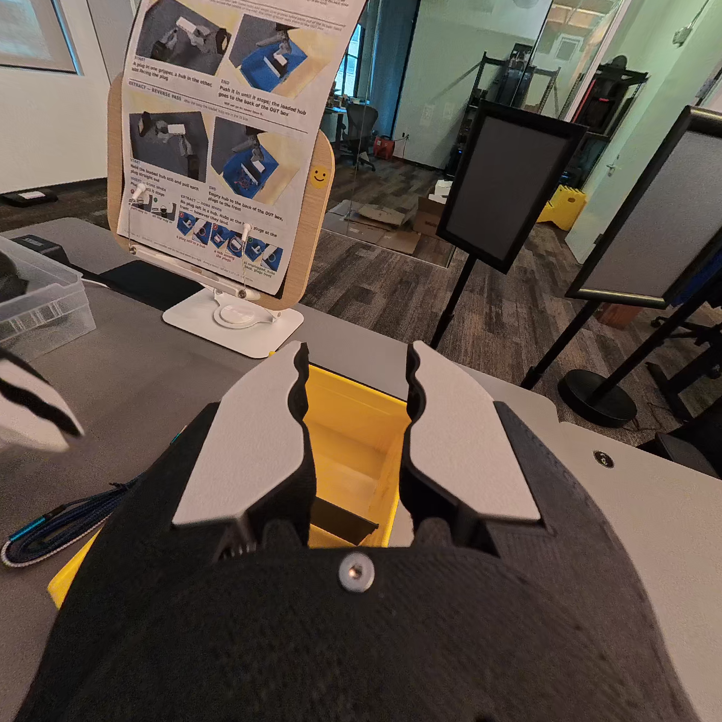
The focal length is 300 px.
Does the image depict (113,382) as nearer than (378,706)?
No

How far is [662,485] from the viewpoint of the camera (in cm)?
53.4

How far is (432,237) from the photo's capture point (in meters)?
3.32

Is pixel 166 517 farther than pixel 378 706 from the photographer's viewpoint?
Yes

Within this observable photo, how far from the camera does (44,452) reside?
0.36 meters

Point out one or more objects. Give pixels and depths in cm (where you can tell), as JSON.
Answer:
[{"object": "white stand", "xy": [234, 320], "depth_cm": 57.9}, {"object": "clear plastic box", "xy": [43, 308]}]

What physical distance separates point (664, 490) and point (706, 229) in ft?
1.59

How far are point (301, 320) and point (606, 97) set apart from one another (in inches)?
232.18

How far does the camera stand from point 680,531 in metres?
0.47

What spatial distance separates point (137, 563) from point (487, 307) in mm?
2555

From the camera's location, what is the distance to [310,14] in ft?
1.16

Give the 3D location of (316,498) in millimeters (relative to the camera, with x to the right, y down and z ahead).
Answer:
(-44, 138, 305)

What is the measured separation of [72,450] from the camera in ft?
1.20

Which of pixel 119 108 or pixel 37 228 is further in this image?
pixel 37 228

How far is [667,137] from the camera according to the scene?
46.7cm

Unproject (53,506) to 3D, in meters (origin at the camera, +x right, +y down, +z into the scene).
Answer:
(-0.329, 0.155, 0.323)

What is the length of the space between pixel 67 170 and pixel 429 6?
5.90 meters

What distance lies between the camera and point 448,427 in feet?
0.27
